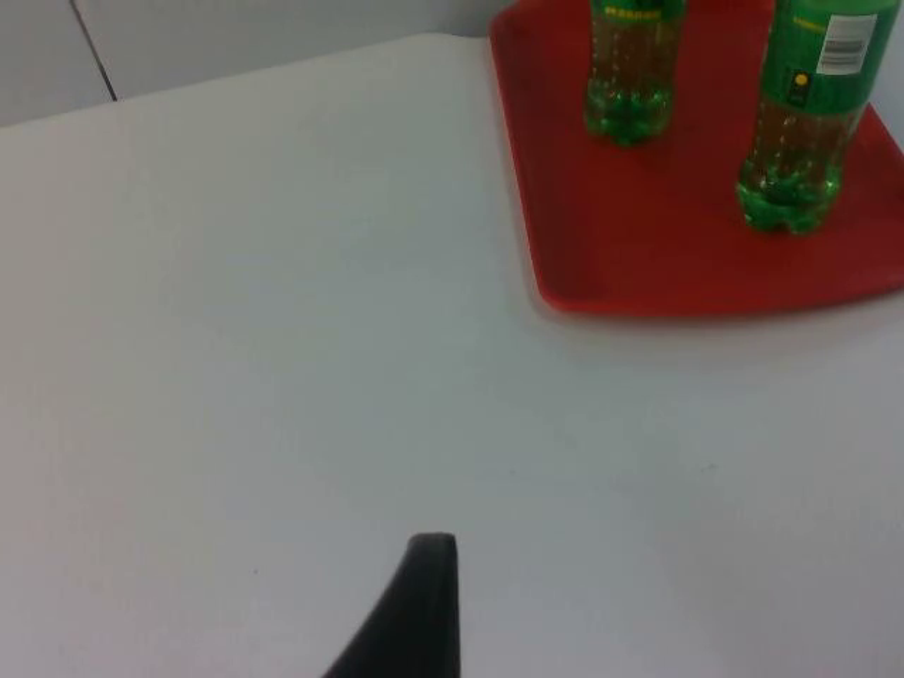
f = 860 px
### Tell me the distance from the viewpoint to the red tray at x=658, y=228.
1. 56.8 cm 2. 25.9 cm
1. 56.8 cm

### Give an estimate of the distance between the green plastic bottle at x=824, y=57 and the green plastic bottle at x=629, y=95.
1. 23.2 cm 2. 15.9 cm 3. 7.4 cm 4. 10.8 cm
2. 15.9 cm

